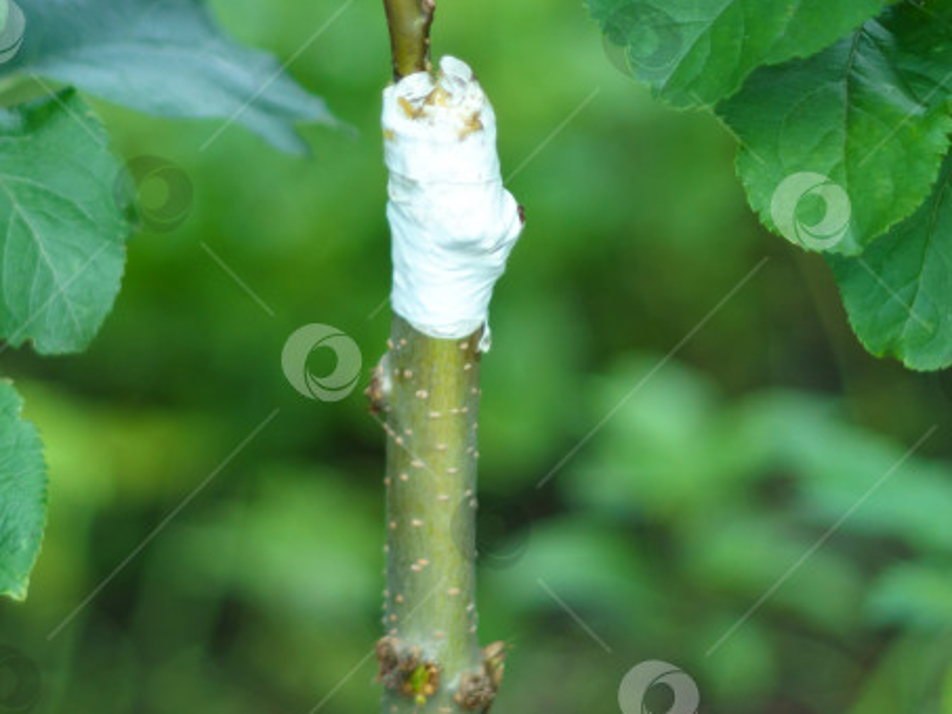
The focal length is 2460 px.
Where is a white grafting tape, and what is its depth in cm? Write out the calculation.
Position in the image: (444, 202)
Endpoints: (442, 57), (454, 339)
Apparent size = √((454 − 442)² + (339 − 57)²) = 282 px
Actual size ≈ 4.8 cm
Distance from the camera = focal length × actual size / apparent size = 2460 × 4.8 / 282 = 41.9 cm
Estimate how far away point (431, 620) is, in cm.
44.5
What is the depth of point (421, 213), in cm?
41.7
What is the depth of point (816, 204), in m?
0.411
